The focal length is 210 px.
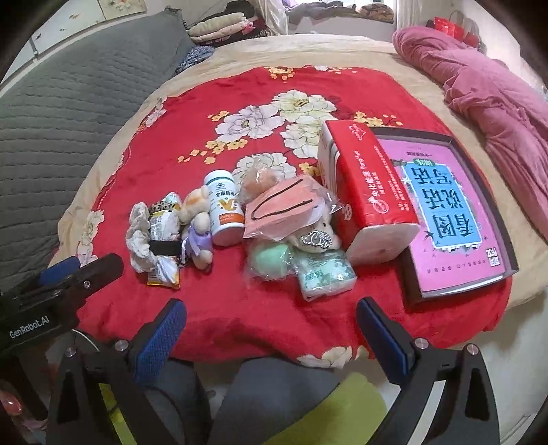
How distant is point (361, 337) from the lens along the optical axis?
0.206m

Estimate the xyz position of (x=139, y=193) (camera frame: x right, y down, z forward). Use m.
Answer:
(-0.276, -0.095, 0.367)

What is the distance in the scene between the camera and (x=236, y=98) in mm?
493

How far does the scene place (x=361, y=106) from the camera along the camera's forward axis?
401 millimetres

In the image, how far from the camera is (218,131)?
1.402ft

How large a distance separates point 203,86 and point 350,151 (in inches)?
25.05

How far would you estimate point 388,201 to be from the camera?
0.585 ft

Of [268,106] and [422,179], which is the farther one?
[268,106]

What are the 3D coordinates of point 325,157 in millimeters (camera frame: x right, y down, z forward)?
(70, -107, 255)

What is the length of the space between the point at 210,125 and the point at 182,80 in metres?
0.642

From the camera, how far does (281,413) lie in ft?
0.529

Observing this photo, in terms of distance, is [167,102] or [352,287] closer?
[352,287]

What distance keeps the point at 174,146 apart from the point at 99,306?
1.254 ft

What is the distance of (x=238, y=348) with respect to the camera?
8.51 inches

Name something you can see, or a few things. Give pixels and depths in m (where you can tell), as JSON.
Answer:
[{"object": "red tissue box", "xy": [370, 195], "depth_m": 0.184}, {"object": "green tissue pack", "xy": [325, 274], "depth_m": 0.199}, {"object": "bagged pink face mask", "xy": [284, 209], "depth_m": 0.207}, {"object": "pink-and-blue book", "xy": [456, 212]}, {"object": "white supplement bottle", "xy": [224, 209], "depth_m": 0.263}]

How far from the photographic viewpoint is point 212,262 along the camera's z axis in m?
0.264

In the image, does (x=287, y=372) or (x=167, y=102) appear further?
(x=167, y=102)

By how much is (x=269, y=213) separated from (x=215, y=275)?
105 millimetres
